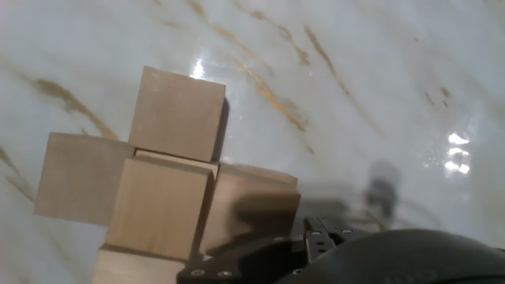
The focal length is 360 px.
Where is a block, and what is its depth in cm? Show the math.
Location: (84, 158)
Edges: (76, 220), (92, 137)
Size in pixels = √((92 − 76)² + (220 − 137)²) = 85 px
Actual size ≈ 5.9 cm
Depth = focal length × actual size / size in pixels = 360 × 5.9 / 85 = 25.0 cm
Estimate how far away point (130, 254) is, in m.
0.20
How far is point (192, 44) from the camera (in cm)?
31.4
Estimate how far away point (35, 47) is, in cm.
30.3
